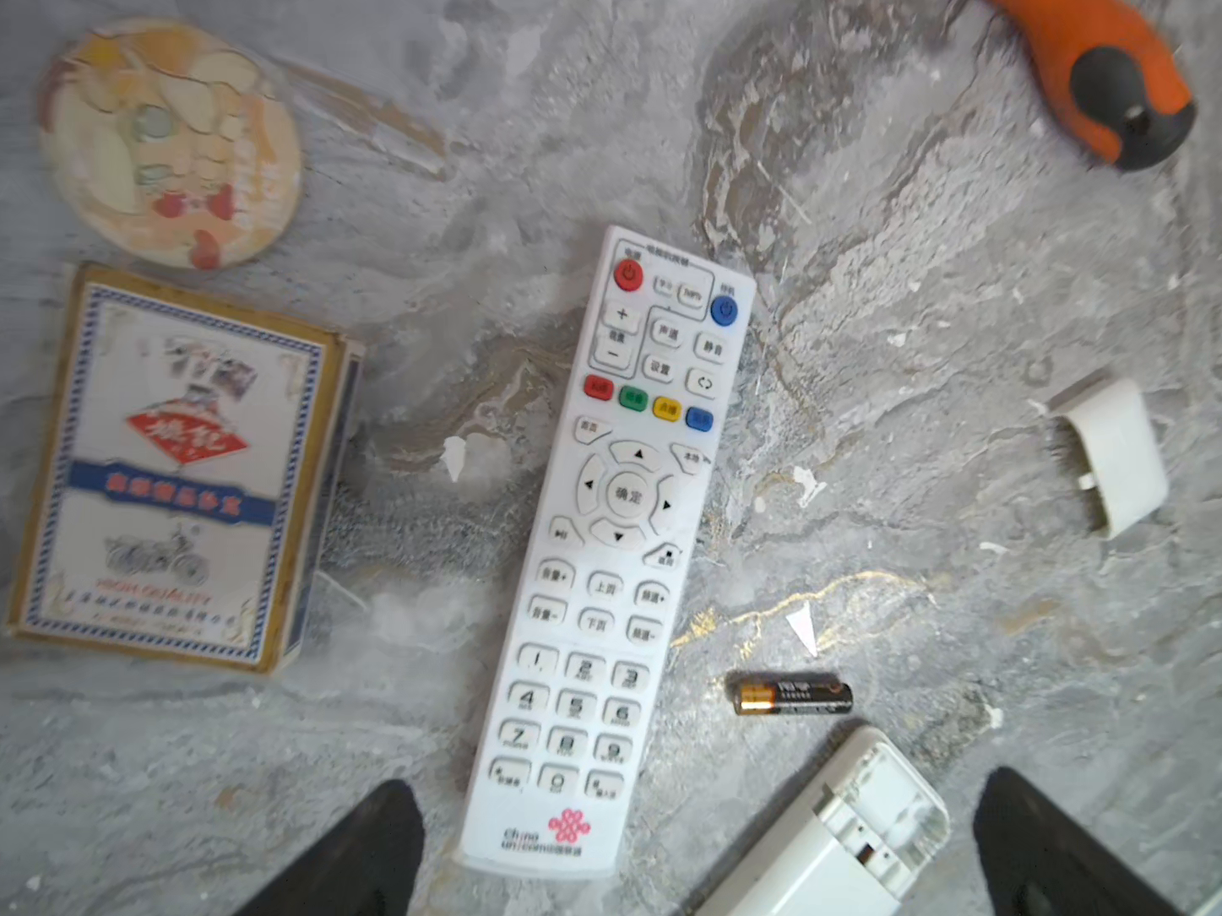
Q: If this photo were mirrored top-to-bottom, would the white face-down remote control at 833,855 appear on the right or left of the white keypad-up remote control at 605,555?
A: right
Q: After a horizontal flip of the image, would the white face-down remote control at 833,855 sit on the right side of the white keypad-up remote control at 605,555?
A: no
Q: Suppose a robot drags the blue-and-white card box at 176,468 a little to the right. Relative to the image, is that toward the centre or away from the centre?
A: toward the centre
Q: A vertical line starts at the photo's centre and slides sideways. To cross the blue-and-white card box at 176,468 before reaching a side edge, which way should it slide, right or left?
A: left
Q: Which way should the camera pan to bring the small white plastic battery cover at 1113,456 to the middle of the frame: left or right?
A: right
